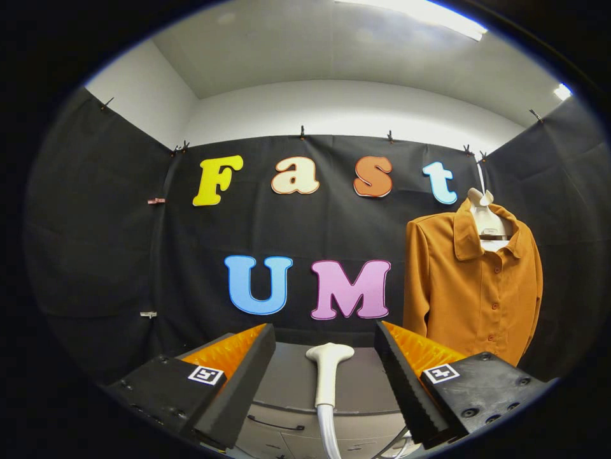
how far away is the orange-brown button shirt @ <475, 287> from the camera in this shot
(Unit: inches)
Approximately 13.0 inches.
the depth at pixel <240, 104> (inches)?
50.8 inches, roughly.
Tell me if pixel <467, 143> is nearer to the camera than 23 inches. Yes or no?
no
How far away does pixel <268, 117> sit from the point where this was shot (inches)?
About 47.5 inches.
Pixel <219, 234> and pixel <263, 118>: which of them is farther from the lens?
Pixel <263, 118>, by depth.
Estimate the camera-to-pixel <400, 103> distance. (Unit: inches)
Maybe 45.0 inches.
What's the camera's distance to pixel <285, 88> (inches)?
About 50.2 inches from the camera.
